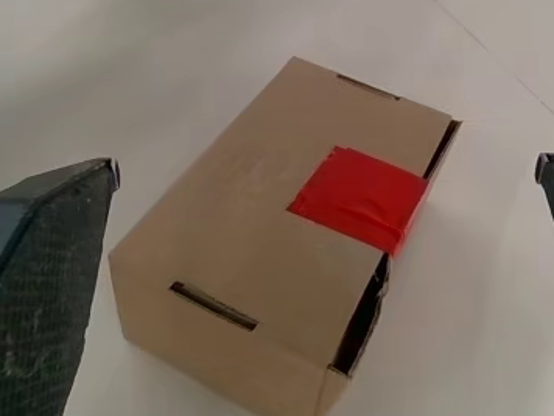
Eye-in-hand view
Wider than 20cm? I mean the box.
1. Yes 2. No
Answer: 2.
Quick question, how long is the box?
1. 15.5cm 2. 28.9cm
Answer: 1.
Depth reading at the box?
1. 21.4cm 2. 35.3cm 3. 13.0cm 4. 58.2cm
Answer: 1.
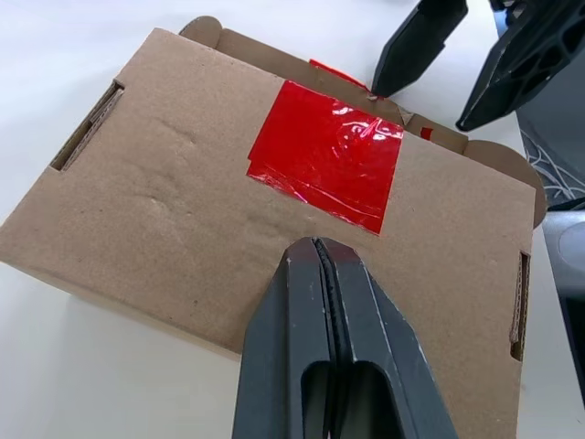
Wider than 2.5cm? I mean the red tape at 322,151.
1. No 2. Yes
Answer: 2.
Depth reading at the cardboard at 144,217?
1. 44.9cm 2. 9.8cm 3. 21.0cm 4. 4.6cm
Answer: 2.
